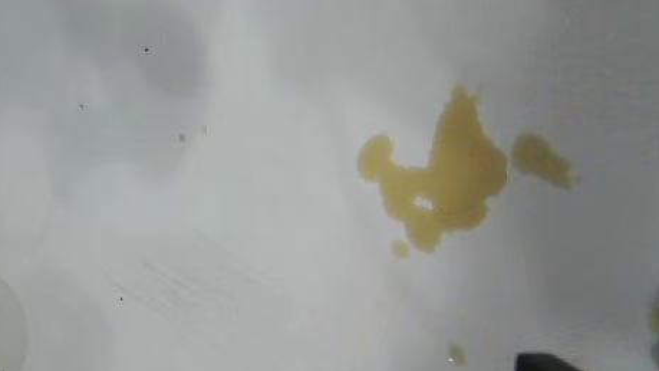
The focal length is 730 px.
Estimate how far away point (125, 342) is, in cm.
47.7
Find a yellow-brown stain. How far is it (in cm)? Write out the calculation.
Pixel: (441, 197)
Opposite edges: (385, 205), (490, 140)
Apparent size = √((490 - 385)² + (205 - 140)²) = 123 px
Physical size ≈ 5.3 cm
Distance = focal length × physical size / apparent size = 730 × 5.3 / 123 = 31.5 cm
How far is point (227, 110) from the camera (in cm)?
38.0
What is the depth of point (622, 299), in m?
0.253
